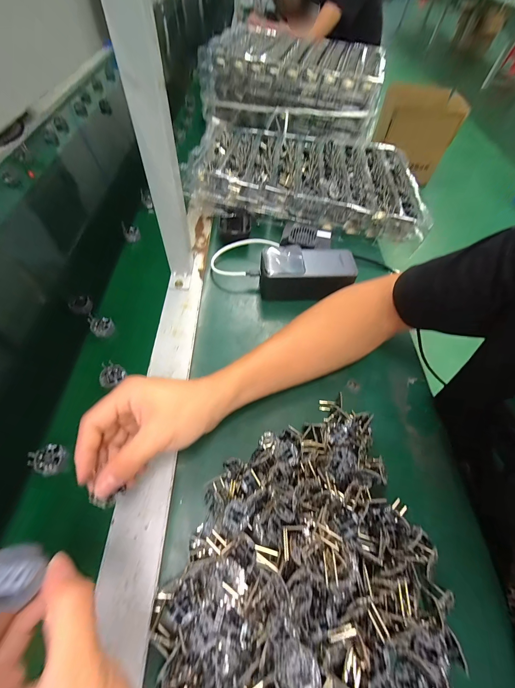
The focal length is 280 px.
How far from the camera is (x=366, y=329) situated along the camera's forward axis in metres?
0.318

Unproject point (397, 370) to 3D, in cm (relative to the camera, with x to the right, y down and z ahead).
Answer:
(17.7, 3.4, 35.2)

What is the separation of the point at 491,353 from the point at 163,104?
376 millimetres

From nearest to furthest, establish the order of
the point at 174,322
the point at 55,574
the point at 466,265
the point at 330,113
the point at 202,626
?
the point at 55,574
the point at 202,626
the point at 466,265
the point at 174,322
the point at 330,113

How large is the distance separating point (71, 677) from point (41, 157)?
0.869m

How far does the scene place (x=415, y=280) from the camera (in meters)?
0.289

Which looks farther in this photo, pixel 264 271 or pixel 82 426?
pixel 264 271

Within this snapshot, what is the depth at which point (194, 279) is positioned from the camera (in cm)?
41.9

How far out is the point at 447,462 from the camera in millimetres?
301

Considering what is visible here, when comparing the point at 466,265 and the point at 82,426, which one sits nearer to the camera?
the point at 82,426

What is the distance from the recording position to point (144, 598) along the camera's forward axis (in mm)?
222

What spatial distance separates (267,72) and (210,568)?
34.18 inches

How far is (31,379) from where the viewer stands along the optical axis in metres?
0.628

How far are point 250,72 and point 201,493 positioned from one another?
0.837 m

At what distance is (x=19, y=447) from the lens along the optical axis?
592 millimetres

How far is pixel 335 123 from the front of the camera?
0.649m

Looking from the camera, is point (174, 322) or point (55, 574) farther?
point (174, 322)

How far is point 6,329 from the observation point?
58.6 centimetres

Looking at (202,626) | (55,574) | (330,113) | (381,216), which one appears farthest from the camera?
(330,113)

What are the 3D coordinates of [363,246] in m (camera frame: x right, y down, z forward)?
(0.179, -0.164, 0.470)

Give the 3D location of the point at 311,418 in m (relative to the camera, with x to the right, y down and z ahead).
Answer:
(0.062, 0.085, 0.321)

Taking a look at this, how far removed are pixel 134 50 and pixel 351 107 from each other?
0.581 meters

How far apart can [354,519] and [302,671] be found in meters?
0.102
